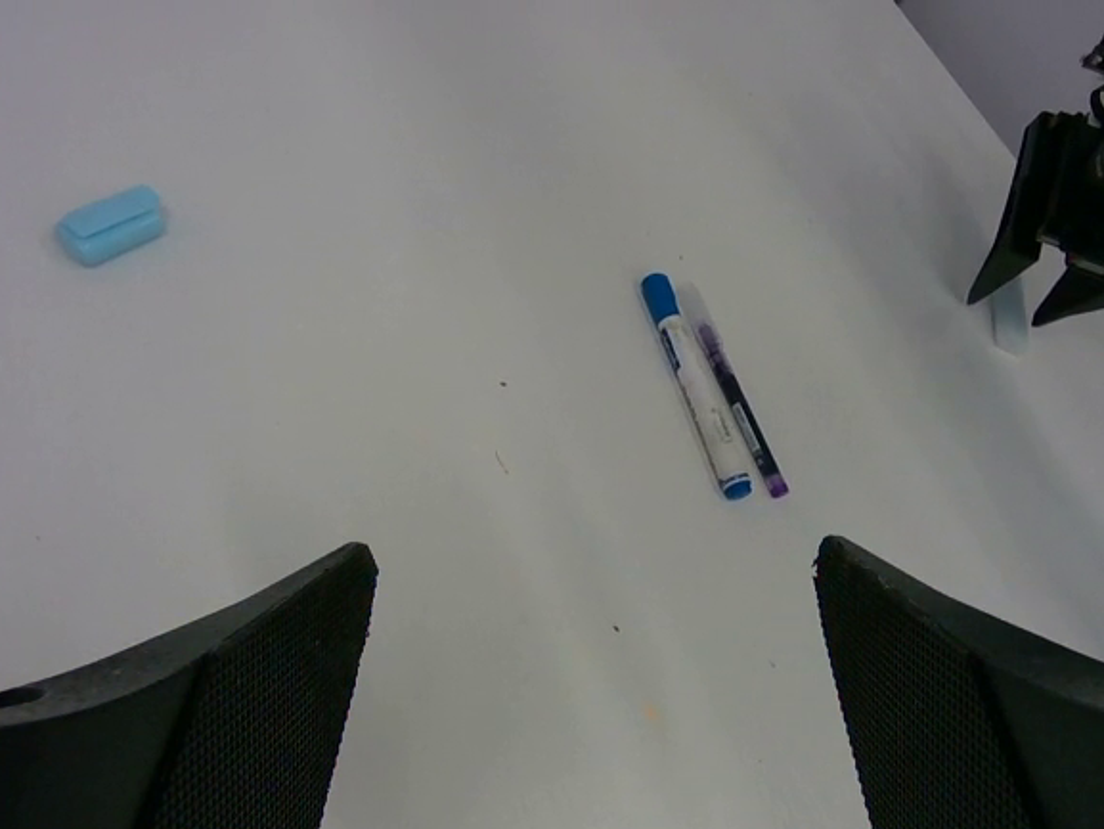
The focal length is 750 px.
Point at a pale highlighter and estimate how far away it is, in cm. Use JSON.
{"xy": [1011, 320], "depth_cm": 55.5}
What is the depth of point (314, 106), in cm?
43.2
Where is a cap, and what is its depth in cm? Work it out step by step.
Pixel: (110, 224)
Edges: (61, 248), (159, 205)
Span in the image = sqrt((159 - 61)^2 + (248 - 205)^2) = 107 px
Physical span: about 4.6 cm
Depth = focal length * physical span / span in the image = 750 * 4.6 / 107 = 32.2 cm
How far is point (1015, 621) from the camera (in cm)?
43.2
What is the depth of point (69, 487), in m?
0.300
